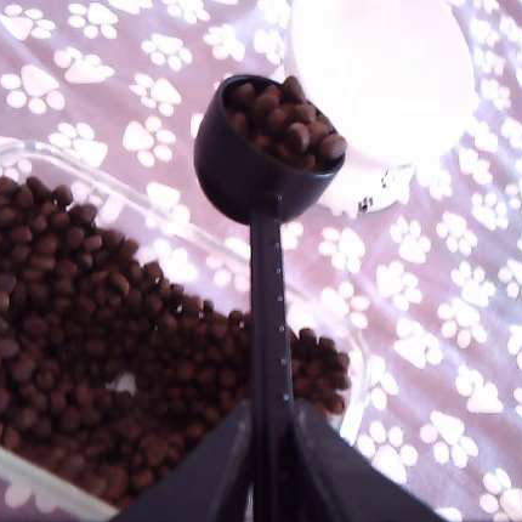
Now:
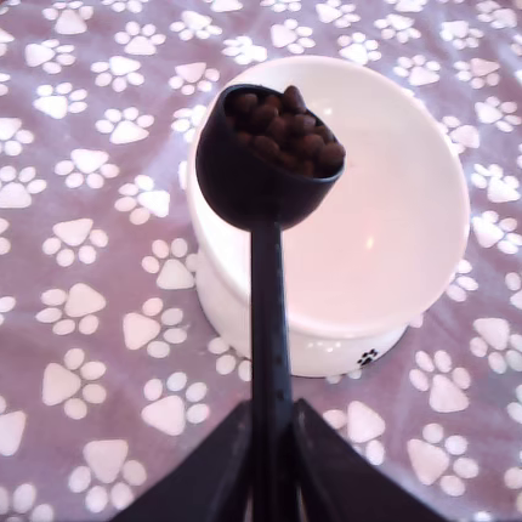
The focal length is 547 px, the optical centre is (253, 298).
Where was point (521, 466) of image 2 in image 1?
[451, 306]
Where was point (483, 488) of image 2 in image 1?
[422, 311]
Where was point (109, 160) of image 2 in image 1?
[204, 8]
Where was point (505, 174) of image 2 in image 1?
[490, 133]
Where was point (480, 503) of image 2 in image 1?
[417, 318]
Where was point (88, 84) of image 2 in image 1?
out of view
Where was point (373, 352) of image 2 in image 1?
[370, 201]
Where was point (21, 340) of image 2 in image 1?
[113, 98]
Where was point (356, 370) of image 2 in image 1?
[354, 212]
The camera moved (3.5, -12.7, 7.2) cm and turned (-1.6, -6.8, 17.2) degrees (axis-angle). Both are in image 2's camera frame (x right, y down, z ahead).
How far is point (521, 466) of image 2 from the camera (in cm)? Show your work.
Same point in image 1: (451, 306)
Lens distortion: small
Without the rotation = (451, 306) rotated by (1.6, 6.8, -17.2) degrees = (518, 219)
Shift in y = 219 - 466 = -247 px
Pixels from centre = 219 - 298 = -79 px
Depth = (focal length * move down - pixels from centre * move ahead) / shift = (547 * (-12.7) - (-79) * 7.2) / (-247) = (-6946.9 - (-568.8)) / (-247) = -6378.1 / (-247) = 25.8 cm
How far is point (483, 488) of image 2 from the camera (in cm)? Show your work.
Same point in image 1: (422, 311)
Lens distortion: small
Without the rotation = (422, 311) rotated by (1.6, 6.8, -17.2) degrees = (489, 233)
Shift in y = 233 - 488 = -255 px
Pixels from centre = 233 - 298 = -65 px
Depth = (focal length * move down - pixels from centre * move ahead) / shift = (547 * (-12.7) - (-65) * 7.2) / (-255) = (-6946.9 - (-468)) / (-255) = -6478.9 / (-255) = 25.4 cm
